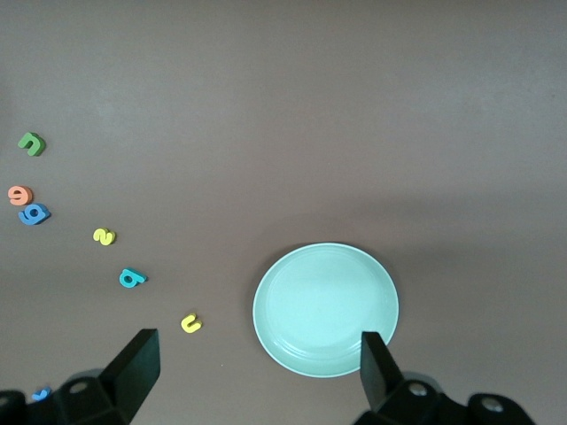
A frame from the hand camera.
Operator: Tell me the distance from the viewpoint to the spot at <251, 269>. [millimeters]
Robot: Maybe 477mm.
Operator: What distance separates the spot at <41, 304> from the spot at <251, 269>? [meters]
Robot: I get 0.305m.
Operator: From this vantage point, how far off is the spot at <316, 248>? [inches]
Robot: 18.2in from the camera.
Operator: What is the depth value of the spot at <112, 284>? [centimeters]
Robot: It's 48.0cm away.
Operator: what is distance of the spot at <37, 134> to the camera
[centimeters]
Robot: The camera is 43.8cm from the spot at <37, 134>.
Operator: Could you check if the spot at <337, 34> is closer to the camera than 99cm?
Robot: Yes
